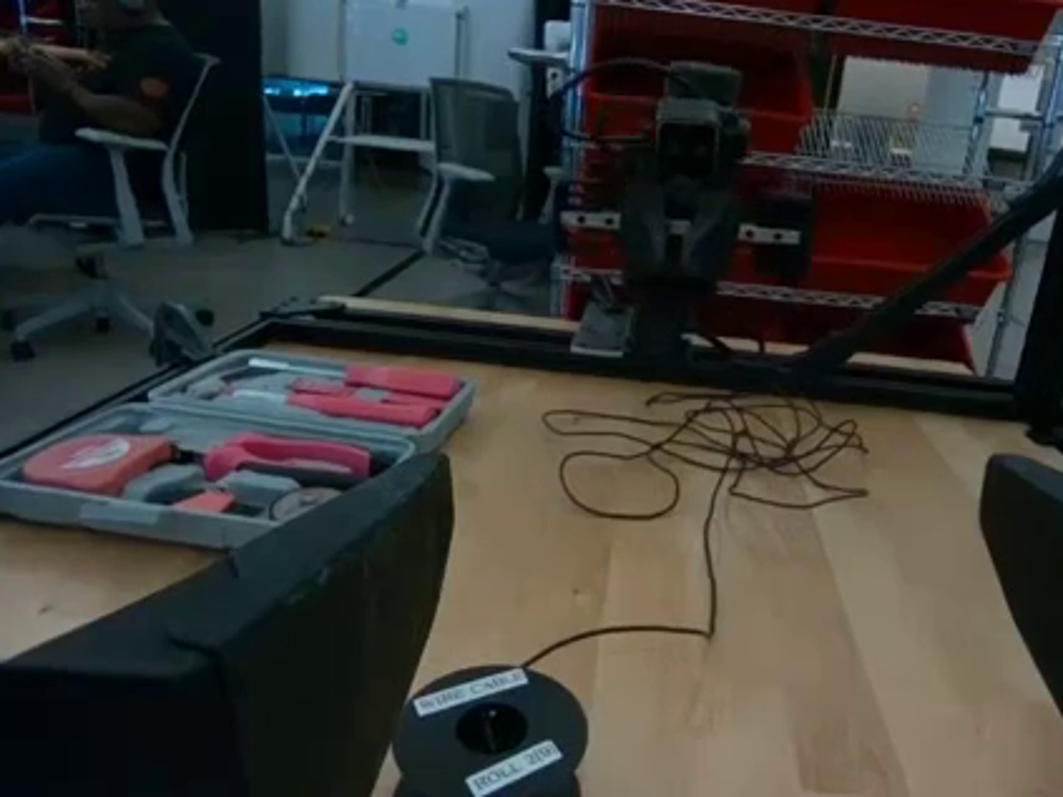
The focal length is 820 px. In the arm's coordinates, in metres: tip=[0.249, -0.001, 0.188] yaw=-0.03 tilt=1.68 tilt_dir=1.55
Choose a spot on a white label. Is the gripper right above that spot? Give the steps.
White label: pixel (531, 760)
Where the gripper would land: below the image
Gap right in the image: about -0.034 m
Gap up in the image: about 0.133 m
Image right, in the arm's axes = (cos(yaw), sin(yaw)) = (cos(-0.03), sin(-0.03)) = (1.000, -0.030)
Image up, in the arm's axes = (-sin(yaw), cos(yaw)) = (0.030, 1.000)
Move = gap right * image right + gap up * image up = -0.034 * (1.000, -0.030) + 0.133 * (0.030, 1.000) = (-0.030, 0.134) m
Goal = tip + move = (0.249, -0.001) + (-0.030, 0.134) = (0.219, 0.133) m
Length of the move = sqrt((-0.030)^2 + 0.134^2) = 0.137 m
Lined up (within 0.02 m)? 0.137 >= 0.02, so no
